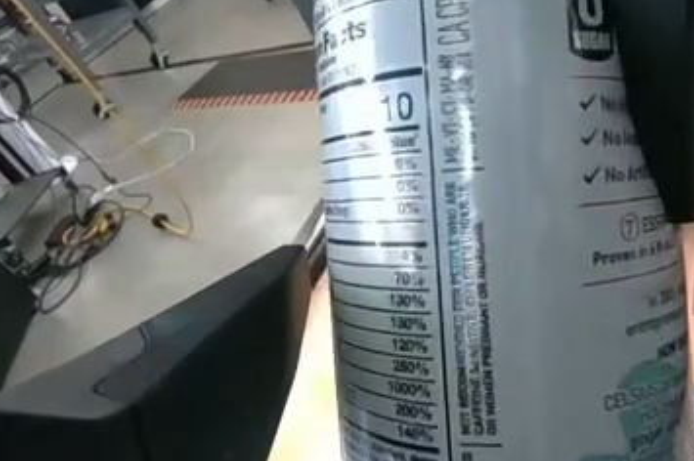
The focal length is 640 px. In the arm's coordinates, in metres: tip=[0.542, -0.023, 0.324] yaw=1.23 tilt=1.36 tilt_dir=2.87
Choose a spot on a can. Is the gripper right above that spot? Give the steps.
Can: at (509, 274)
Going straight down, the gripper lands at: (502, 274)
Offset right in the image ≈ 0.004 m
Offset up in the image ≈ -0.021 m
Image right, in the arm's axes = (cos(yaw), sin(yaw)) = (cos(1.23), sin(1.23)) = (0.334, 0.942)
Image up, in the arm's axes = (-sin(yaw), cos(yaw)) = (-0.942, 0.334)
Move = offset right × image right + offset up × image up = 0.004 × (0.334, 0.942) + (-0.021) × (-0.942, 0.334) = (0.021, -0.003) m
New position = tip + move = (0.542, -0.023) + (0.021, -0.003) = (0.563, -0.026) m
Distance to move = √(0.021² + (-0.003)²) = 0.021 m
Lined up (within 0.02 m)? 0.021 ≥ 0.02, so no
